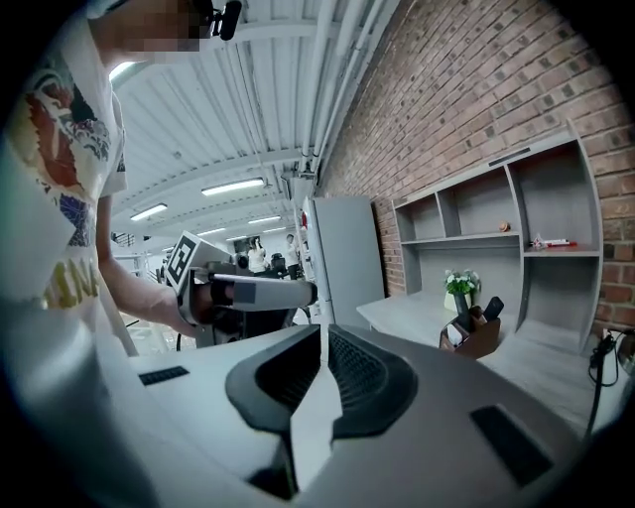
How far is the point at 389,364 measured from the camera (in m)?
0.057

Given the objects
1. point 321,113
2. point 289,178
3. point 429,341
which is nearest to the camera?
point 429,341

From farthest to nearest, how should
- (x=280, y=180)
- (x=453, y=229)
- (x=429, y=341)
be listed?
1. (x=280, y=180)
2. (x=453, y=229)
3. (x=429, y=341)

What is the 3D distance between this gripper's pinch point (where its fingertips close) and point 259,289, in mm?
57

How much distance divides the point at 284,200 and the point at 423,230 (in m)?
3.782

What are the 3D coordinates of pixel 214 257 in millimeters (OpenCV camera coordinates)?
(-131, 6, 160)

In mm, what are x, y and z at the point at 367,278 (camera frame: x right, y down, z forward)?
(379, 215, 1228)

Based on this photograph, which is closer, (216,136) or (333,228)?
(333,228)

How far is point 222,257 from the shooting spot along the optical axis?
17.4 cm

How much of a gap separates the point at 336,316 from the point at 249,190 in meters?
3.591

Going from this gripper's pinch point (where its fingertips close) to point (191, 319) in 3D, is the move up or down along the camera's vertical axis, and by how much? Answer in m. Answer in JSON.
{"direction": "down", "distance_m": 0.021}

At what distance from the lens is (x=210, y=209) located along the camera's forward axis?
11.731ft

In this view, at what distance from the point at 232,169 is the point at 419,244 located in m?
2.815

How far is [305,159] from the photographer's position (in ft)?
6.856

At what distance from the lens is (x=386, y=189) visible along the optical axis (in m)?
1.076

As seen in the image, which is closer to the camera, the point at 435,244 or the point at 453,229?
the point at 453,229

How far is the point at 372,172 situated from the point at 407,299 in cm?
106.0

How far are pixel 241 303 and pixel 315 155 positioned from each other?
242.2cm

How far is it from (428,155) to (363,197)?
634 millimetres

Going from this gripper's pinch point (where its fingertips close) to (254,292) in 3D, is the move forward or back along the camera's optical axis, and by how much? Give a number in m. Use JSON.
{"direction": "forward", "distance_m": 0.020}

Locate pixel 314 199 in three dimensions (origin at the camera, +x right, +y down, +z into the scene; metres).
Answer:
(-0.066, -0.416, 1.147)

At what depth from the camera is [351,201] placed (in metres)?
1.204

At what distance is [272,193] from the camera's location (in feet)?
12.399

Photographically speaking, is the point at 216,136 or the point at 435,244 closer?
the point at 435,244

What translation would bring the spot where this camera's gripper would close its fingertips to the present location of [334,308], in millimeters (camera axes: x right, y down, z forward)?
(108, 397, 1073)

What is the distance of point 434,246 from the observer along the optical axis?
71.6 centimetres

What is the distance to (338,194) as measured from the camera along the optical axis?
84.42 inches
